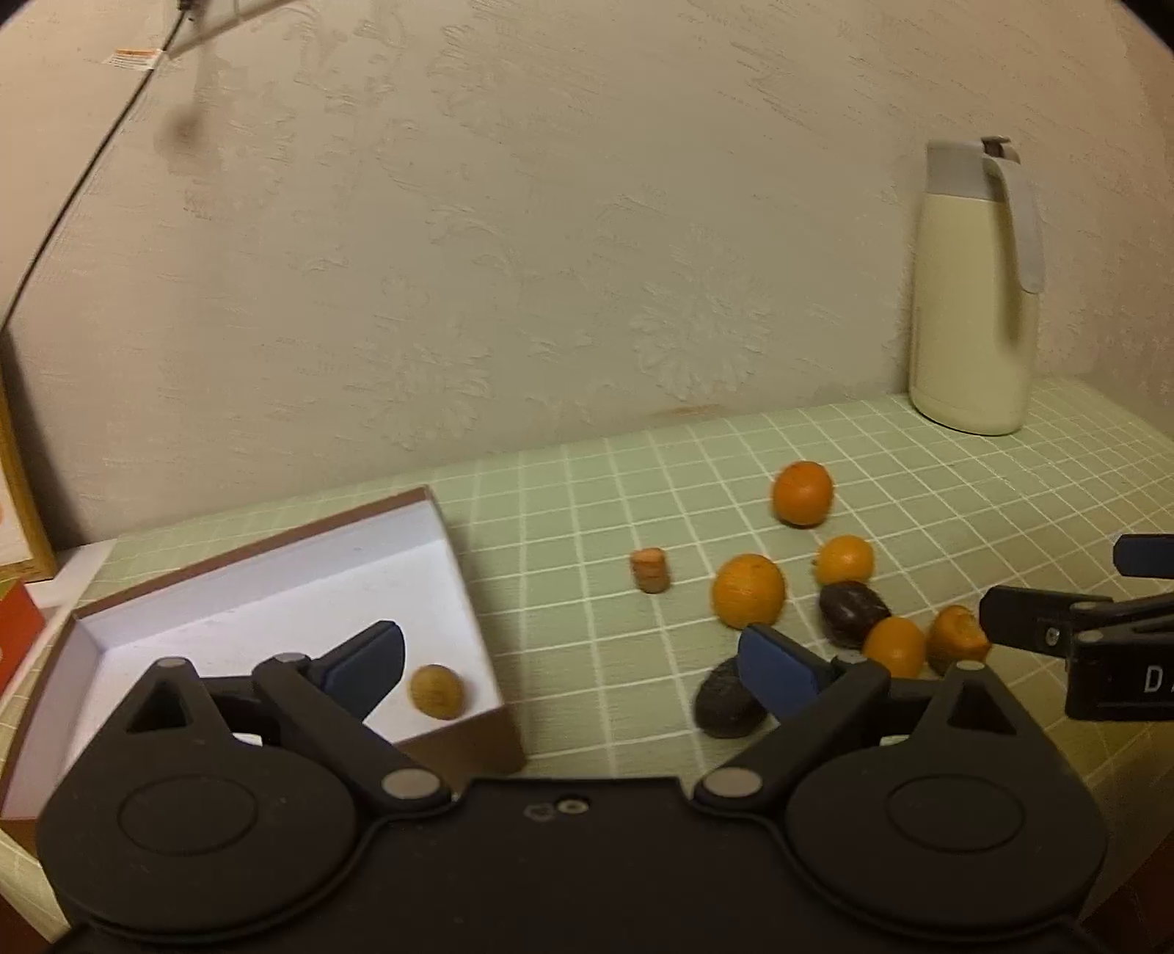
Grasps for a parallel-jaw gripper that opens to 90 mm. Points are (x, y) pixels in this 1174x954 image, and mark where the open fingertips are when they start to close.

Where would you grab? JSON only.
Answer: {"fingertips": [[613, 594], [685, 565]]}

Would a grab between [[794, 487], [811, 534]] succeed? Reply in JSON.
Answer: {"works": true}

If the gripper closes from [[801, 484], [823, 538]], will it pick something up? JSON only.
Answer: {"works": true}

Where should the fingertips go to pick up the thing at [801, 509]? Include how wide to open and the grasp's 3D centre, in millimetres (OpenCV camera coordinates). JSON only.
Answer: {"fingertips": [[745, 509], [856, 509]], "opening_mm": 77, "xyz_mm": [148, 8, 339]}

